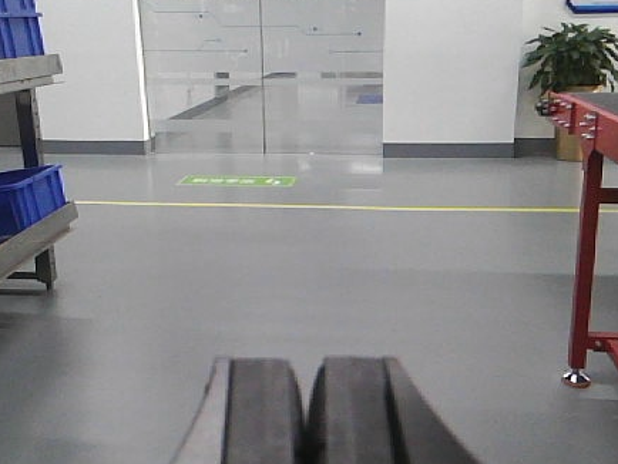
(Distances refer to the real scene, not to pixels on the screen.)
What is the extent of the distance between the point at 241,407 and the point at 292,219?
138.81 inches

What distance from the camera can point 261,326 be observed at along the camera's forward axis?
2.393 metres

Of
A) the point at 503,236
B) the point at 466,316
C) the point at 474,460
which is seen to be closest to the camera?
the point at 474,460

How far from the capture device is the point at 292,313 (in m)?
2.492

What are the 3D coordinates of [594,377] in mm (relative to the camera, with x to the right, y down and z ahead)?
(814, 416, 2037)

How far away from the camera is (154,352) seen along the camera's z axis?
2.222 meters

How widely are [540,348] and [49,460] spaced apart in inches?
56.89

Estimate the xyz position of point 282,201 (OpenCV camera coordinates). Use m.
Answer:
(-0.148, -0.174, 4.003)

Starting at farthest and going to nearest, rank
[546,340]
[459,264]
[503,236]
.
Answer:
[503,236] → [459,264] → [546,340]

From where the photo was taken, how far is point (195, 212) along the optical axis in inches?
149.83

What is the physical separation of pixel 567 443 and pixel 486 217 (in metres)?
1.992

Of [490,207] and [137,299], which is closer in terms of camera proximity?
[137,299]

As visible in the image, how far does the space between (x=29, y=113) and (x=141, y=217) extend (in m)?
1.258

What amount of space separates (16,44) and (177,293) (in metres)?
1.041

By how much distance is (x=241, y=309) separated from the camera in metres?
2.539

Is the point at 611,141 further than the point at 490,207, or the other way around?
the point at 490,207

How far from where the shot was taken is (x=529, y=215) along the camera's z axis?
363.6cm

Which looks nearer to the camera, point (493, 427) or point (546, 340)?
point (493, 427)

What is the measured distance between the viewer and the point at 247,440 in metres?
0.094

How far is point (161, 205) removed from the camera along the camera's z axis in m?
3.949

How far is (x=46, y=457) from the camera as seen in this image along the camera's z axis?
1713 millimetres

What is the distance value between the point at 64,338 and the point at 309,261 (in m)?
1.086

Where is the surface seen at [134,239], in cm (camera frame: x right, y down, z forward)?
(-82.7, 3.7, 335.5)
